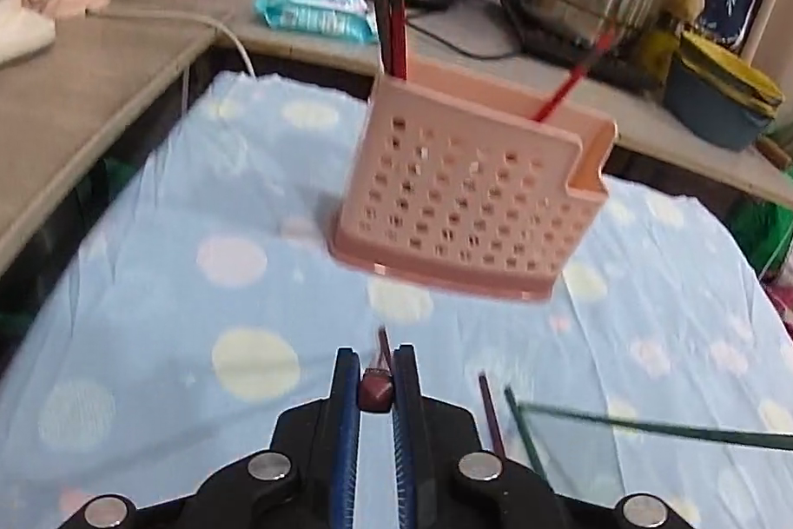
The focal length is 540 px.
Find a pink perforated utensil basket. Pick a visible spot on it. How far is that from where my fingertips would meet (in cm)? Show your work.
Where the fingertips would meet: at (374, 362), depth ≈ 13.1 cm
Pink perforated utensil basket: at (477, 198), depth ≈ 35.5 cm
Forward = object depth − fingertip depth = 35.5 − 13.1 = 22.4 cm
Right of the fingertips ≈ 6.9 cm
Down from the fingertips ≈ -5.1 cm
Straight-line distance = √(forward² + right² + down²) = √(22.4² + 6.9² + (-5.1)²) = 24.0 cm
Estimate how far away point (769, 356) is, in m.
0.430
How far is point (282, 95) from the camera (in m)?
0.581
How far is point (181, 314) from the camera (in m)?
0.319
